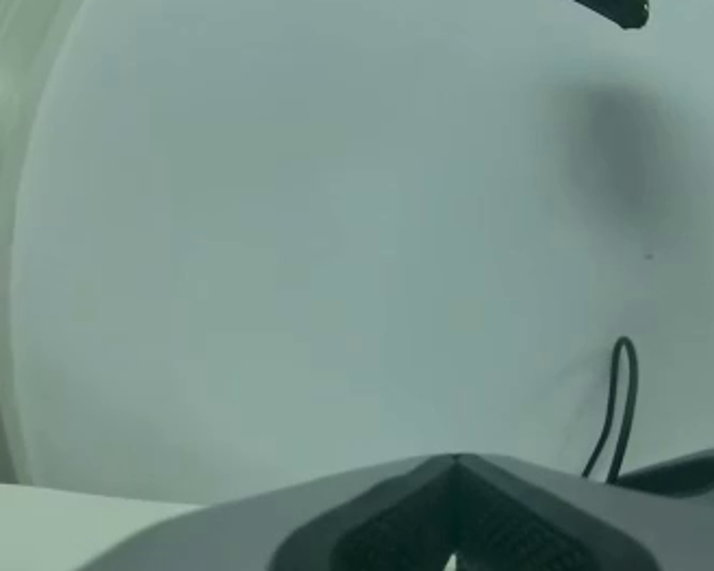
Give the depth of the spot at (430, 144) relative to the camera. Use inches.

The depth is 8.9 inches.

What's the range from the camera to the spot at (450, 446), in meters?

The camera is 0.233 meters from the spot at (450, 446).

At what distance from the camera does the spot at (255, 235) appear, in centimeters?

I'd say 24.8 centimeters.

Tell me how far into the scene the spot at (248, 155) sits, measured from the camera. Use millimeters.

Around 247 millimeters.

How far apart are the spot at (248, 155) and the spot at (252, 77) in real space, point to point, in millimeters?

It comes to 67 millimeters.

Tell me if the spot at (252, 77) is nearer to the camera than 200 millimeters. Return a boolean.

false

